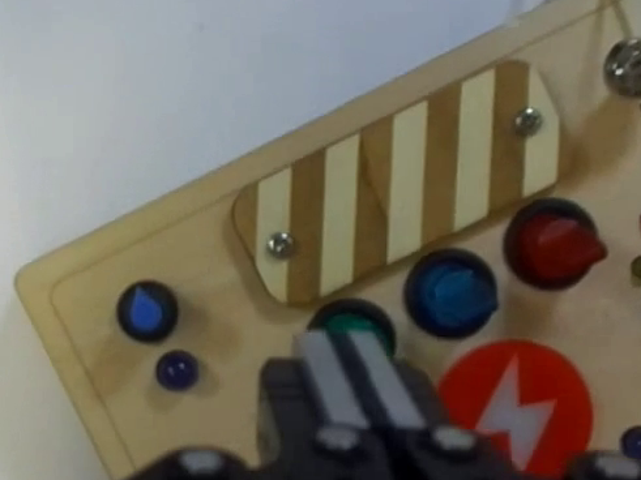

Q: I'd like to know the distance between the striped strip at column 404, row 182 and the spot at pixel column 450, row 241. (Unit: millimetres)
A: 18 millimetres
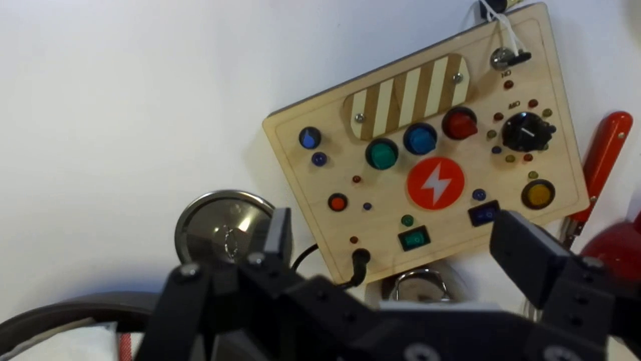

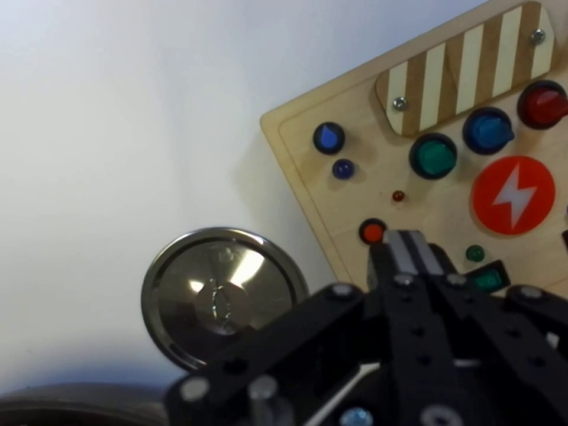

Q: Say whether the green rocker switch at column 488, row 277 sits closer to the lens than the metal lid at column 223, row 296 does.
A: yes
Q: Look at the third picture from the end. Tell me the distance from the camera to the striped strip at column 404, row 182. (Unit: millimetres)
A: 237 millimetres
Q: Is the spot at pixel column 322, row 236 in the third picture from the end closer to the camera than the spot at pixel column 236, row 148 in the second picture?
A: yes
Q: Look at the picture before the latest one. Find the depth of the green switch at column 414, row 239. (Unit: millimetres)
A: 263 millimetres
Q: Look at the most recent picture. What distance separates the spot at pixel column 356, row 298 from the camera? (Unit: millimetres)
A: 118 millimetres
